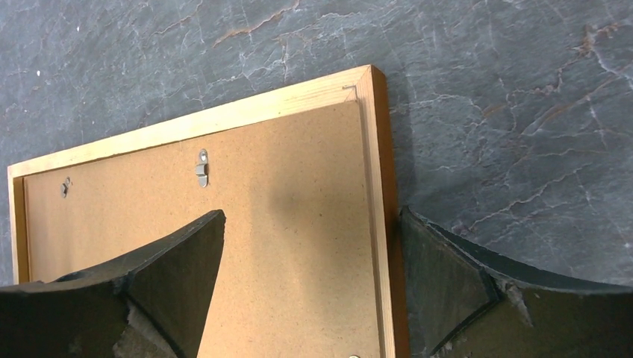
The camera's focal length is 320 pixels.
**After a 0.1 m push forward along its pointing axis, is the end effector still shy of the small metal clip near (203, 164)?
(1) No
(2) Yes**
1

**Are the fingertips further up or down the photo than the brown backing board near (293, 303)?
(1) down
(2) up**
2

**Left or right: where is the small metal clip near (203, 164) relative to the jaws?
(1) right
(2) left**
2

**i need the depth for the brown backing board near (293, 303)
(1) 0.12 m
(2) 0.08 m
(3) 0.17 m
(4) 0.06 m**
3

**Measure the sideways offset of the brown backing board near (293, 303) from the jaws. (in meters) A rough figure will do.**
Left 0.01 m.

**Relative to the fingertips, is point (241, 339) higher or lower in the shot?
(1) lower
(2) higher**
1

